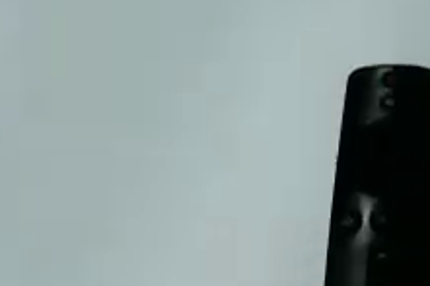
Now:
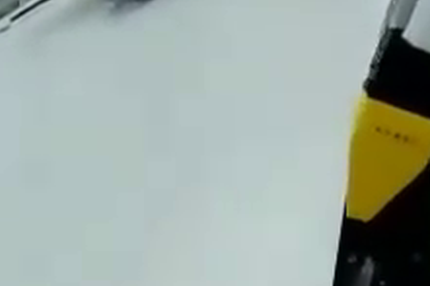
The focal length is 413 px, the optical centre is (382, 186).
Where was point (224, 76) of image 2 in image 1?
out of view
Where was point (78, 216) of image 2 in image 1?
[97, 143]
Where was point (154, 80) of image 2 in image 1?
out of view
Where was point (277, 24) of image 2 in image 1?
out of view
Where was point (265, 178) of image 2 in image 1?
[303, 90]
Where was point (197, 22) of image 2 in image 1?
out of view
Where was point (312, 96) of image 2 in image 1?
out of view
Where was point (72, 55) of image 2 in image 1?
out of view
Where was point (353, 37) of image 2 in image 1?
out of view
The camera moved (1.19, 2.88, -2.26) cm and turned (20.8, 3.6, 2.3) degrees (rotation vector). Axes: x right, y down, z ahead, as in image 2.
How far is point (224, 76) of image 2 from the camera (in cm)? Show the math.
Match in image 1: out of view, so can't triangulate
Depth ≈ 27.7 cm
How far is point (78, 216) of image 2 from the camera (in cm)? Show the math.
Match in image 1: (97, 143)
Lens distortion: too large to triangulate
Depth ≈ 18.3 cm
